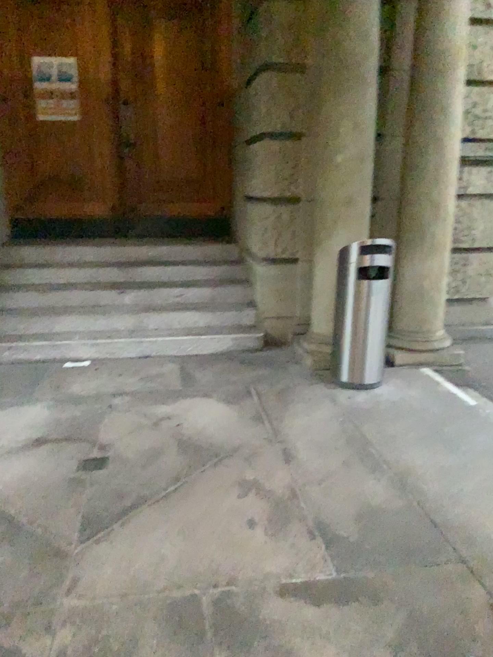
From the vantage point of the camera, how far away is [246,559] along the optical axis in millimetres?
2117

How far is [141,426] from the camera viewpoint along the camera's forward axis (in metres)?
3.30

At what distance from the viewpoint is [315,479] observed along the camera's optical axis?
2701mm

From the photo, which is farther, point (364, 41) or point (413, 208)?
point (413, 208)

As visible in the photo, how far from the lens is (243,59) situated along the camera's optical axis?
4766mm

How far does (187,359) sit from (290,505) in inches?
85.5

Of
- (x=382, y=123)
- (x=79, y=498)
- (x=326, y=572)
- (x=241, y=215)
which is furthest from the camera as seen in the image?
(x=241, y=215)

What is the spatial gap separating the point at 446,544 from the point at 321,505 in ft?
1.80

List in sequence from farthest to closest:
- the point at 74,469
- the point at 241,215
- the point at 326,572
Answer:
the point at 241,215, the point at 74,469, the point at 326,572

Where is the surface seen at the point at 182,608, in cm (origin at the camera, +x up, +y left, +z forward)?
(-99, 22, 187)

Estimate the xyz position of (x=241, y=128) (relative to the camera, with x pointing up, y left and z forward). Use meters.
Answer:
(1.71, 0.04, 4.84)

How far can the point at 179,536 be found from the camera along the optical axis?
7.41 feet

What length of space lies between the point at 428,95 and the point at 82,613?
3924mm

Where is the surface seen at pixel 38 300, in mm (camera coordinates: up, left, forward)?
(189, 1864, 4910)

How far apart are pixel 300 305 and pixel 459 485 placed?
2.20 m

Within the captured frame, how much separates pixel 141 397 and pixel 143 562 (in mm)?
1704

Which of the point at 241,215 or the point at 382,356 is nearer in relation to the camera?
the point at 382,356

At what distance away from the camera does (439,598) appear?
1.93 metres

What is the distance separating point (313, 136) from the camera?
3979 millimetres

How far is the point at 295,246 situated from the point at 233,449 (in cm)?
207

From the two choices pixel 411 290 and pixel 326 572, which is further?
pixel 411 290

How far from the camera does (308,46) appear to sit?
13.3ft

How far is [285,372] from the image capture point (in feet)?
14.1
